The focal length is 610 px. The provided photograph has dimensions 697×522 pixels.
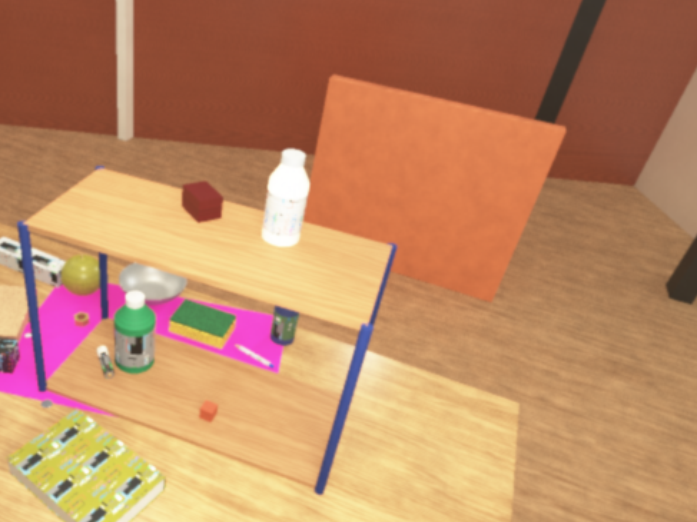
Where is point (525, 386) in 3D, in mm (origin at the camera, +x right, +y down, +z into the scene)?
(616, 450, 2315)

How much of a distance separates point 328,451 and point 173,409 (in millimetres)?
274

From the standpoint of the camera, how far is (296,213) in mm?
826

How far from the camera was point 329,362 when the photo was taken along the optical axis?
114.6 cm

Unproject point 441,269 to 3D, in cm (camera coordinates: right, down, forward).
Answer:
(38.0, 3.9, 271.1)

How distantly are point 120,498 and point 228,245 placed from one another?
373mm

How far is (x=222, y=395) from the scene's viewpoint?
3.285 feet

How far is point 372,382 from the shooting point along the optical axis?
3.697 feet

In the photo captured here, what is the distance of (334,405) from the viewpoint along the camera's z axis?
1.042m

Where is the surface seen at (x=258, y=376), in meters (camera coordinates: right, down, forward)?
(-0.157, 0.203, 1.057)

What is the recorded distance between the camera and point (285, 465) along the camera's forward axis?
2.997 feet

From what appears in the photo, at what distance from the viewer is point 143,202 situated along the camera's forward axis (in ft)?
2.860

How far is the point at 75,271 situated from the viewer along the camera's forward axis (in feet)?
3.602

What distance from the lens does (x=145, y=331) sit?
3.134ft
